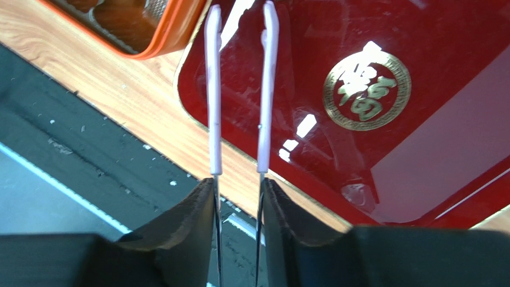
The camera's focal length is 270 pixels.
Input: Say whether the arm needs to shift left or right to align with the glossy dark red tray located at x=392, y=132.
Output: right
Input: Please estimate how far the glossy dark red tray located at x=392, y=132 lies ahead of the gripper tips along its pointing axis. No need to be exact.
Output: 5 cm
